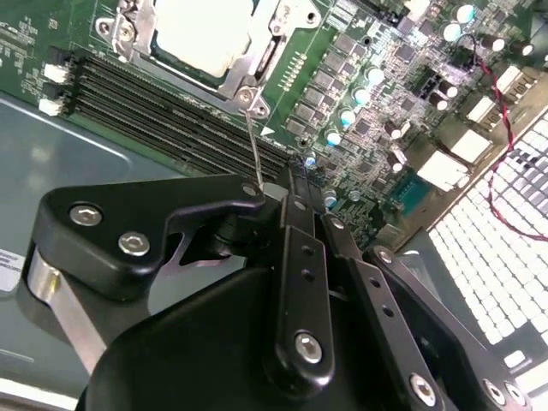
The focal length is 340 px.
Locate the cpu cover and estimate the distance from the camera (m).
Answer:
(258, 53), 0.178 m

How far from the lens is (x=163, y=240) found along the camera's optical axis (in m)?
0.076

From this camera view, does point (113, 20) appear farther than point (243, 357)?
Yes

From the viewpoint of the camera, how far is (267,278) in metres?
0.085

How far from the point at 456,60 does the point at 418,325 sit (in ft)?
0.486

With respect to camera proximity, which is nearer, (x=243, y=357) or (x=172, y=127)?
(x=243, y=357)

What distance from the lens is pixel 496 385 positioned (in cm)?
7.8

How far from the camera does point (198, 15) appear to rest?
16.8cm

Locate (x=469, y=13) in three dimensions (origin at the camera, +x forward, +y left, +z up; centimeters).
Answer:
(16.3, -9.6, 9.3)

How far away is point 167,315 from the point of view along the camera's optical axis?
0.213 ft

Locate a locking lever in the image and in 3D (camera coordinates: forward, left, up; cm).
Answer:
(254, 141), at (20.9, 1.1, 3.8)

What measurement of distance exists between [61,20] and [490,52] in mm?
227

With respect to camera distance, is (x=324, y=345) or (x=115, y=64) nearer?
(x=324, y=345)

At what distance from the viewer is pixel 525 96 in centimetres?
17.4

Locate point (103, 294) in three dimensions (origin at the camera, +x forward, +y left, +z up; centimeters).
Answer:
(6.9, 3.5, -1.9)

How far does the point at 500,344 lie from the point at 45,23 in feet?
0.869

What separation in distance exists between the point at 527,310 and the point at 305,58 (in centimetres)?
15.5

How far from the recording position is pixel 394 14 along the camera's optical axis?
15.9cm

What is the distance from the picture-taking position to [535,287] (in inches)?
5.17
